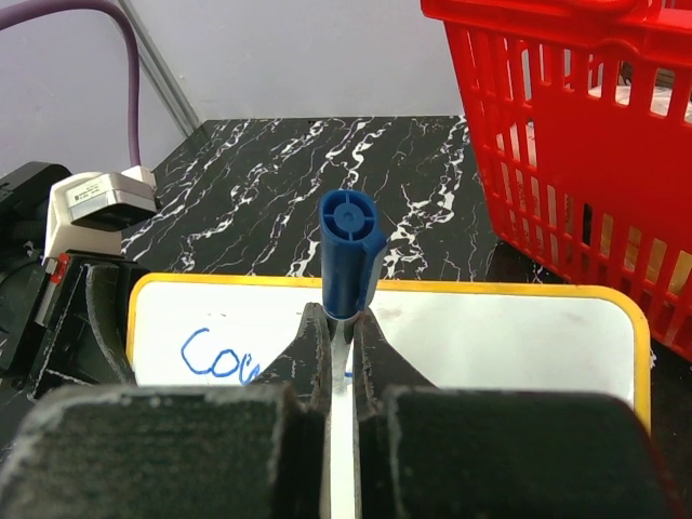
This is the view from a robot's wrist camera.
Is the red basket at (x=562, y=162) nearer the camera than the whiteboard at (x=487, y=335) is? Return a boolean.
False
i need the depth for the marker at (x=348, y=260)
It's roughly 88 millimeters from the lens.
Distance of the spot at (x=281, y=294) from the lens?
It's about 251 millimeters away.
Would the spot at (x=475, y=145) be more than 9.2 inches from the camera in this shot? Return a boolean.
True
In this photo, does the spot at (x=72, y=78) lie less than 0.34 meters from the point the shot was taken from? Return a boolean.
False
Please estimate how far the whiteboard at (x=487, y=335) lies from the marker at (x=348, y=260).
approx 138 millimeters
